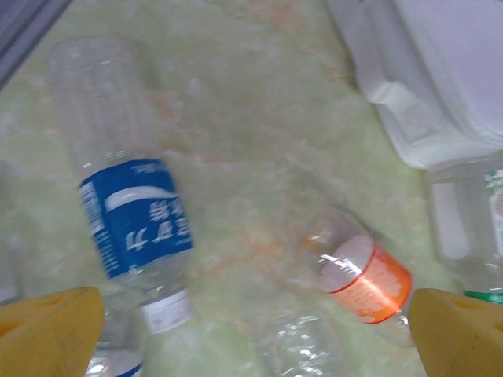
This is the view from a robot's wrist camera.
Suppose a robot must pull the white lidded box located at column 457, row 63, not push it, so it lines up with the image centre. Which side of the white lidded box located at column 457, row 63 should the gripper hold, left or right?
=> Left.
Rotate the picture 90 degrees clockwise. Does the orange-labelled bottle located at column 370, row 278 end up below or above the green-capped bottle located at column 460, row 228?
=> Above.
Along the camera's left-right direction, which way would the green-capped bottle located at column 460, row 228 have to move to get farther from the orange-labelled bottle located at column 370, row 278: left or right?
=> Right.
